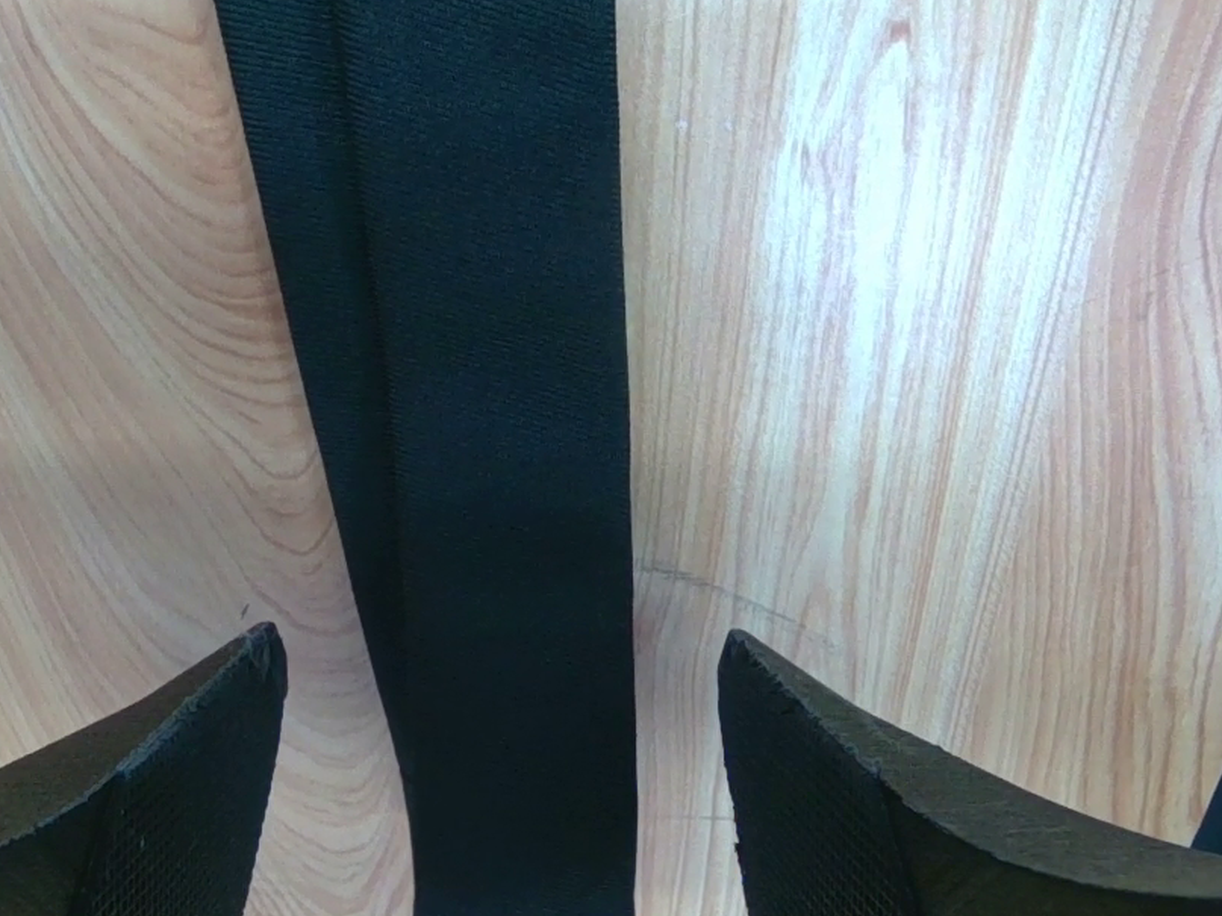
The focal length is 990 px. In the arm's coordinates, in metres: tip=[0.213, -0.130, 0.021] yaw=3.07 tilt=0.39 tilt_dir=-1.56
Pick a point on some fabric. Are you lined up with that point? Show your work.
Fabric: pixel (427, 103)
Where the gripper would land: (503, 632)
Offset right in the picture: about -0.009 m
Offset up in the picture: about 0.077 m
Picture right, in the arm's axes = (cos(yaw), sin(yaw)) = (cos(3.07), sin(3.07)) = (-0.997, 0.072)
Picture up, in the arm's axes = (-sin(yaw), cos(yaw)) = (-0.072, -0.997)
Move = offset right * picture right + offset up * picture up = -0.009 * (-0.997, 0.072) + 0.077 * (-0.072, -0.997) = (0.003, -0.077) m
Target = tip + move = (0.213, -0.130) + (0.003, -0.077) = (0.216, -0.207) m
Distance to move = sqrt(0.003^2 + (-0.077)^2) = 0.077 m
Lined up (within 0.02 m)? 0.077 >= 0.02, so no
